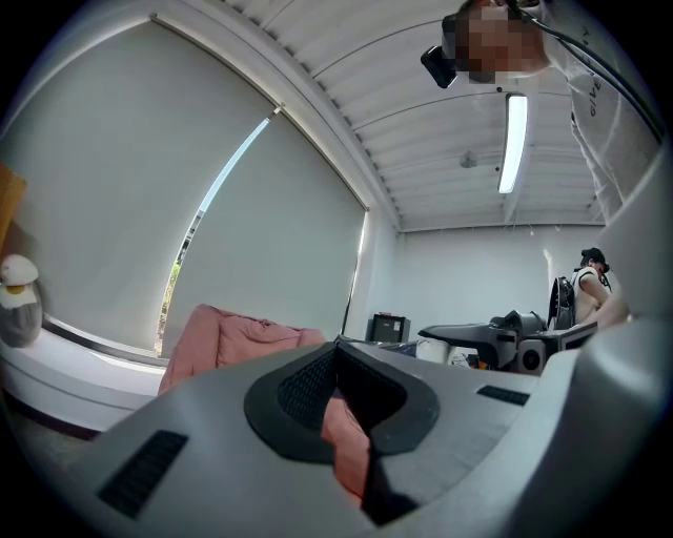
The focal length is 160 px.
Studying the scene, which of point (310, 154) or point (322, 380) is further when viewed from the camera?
point (310, 154)

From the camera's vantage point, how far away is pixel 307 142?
132.2cm

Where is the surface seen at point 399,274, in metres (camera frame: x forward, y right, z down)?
(2.685, 1.138, 0.151)

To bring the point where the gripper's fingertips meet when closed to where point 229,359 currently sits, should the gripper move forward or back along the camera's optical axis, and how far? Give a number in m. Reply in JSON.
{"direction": "forward", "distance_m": 0.382}

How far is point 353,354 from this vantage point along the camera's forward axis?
88 millimetres

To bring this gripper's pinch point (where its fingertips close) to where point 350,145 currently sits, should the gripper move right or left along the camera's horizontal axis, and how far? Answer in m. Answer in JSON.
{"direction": "right", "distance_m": 0.167}

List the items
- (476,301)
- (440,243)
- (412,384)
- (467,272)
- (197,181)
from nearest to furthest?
(412,384) < (197,181) < (476,301) < (467,272) < (440,243)

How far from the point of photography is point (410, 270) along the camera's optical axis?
2603 mm

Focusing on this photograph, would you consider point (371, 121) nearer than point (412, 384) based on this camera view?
No

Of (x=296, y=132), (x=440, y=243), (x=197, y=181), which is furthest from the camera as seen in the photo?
(x=440, y=243)

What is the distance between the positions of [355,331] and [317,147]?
2069 millimetres

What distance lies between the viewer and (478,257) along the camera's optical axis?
204.4cm

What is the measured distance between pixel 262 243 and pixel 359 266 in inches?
51.68

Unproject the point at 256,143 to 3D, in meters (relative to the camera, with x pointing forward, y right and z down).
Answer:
(0.914, -0.569, -0.894)

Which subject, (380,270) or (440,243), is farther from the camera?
(440,243)

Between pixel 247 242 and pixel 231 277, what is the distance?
245mm

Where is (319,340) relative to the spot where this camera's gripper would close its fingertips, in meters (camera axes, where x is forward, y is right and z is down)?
(0.624, -0.083, 0.314)

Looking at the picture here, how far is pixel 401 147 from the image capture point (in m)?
1.527

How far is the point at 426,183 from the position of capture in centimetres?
191.7

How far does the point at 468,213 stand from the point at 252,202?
10.204 ft

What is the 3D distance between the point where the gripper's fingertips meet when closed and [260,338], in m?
0.645

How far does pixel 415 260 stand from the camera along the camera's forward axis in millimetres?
2617

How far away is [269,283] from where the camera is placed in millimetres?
1070

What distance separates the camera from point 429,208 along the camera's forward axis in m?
2.381

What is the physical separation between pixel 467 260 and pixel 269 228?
2834mm

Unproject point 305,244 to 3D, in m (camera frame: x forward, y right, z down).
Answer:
(1.349, -0.251, -0.190)

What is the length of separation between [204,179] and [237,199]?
230 mm
